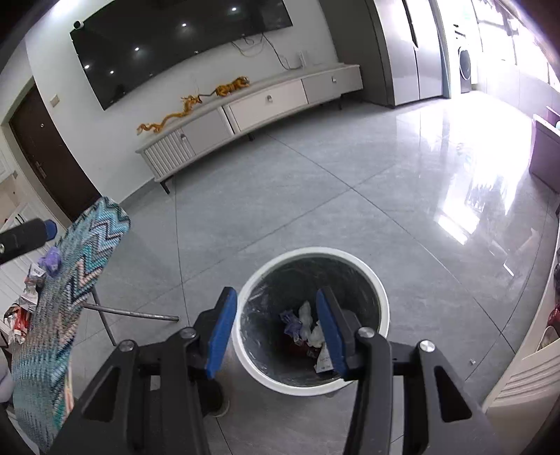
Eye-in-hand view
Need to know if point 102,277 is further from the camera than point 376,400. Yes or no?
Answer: Yes.
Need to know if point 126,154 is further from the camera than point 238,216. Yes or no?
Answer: Yes.
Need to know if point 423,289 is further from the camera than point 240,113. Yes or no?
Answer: No.
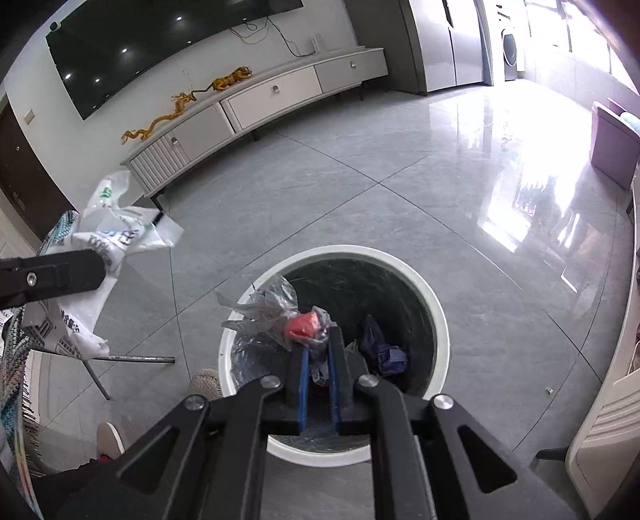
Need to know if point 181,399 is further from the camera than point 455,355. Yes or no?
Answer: Yes.
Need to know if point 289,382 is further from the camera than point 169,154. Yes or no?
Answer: No.
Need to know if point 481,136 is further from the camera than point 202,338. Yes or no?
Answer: Yes.
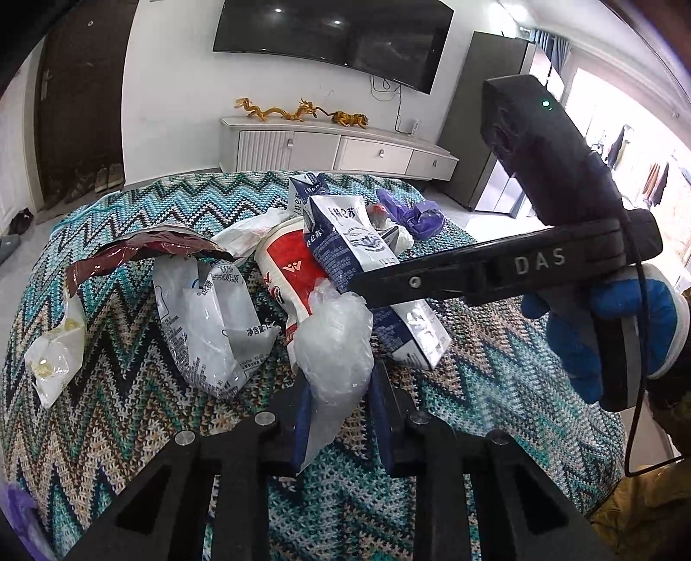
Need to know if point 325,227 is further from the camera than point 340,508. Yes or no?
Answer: Yes.
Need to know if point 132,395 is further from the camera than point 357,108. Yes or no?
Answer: No.
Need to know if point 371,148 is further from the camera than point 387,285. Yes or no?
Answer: Yes.
